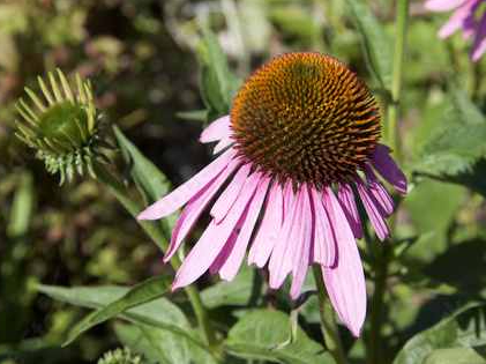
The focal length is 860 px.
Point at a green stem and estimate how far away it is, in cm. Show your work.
Location: (164, 246)
Endpoints: (95, 161), (222, 359)
Size in the image = √((222 − 95)² + (359 − 161)²) = 235 px
True size ≈ 5.8 cm
Depth = focal length × true size / size in the image = 860 × 5.8 / 235 = 21.2 cm
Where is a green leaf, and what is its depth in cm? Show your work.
Location: (134, 314)
Endpoints: (37, 286), (201, 342)
Size in the image = √((201 − 37)² + (342 − 286)²) = 173 px
True size ≈ 4.6 cm
Depth = focal length × true size / size in the image = 860 × 4.6 / 173 = 22.9 cm
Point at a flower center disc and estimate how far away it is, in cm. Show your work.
Location: (305, 119)
Endpoints: (232, 109), (379, 131)
Size in the image = √((379 − 232)² + (131 − 109)²) = 149 px
True size ≈ 3.4 cm
Depth = focal length × true size / size in the image = 860 × 3.4 / 149 = 19.6 cm
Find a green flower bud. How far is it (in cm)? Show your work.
Location: (64, 128)
Endpoints: (38, 78), (94, 177)
Size in the image = √((94 − 38)² + (177 − 78)²) = 114 px
True size ≈ 2.7 cm
Depth = focal length × true size / size in the image = 860 × 2.7 / 114 = 20.4 cm
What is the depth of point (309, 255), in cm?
18.2
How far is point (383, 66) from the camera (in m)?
0.248
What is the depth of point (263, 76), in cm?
20.4
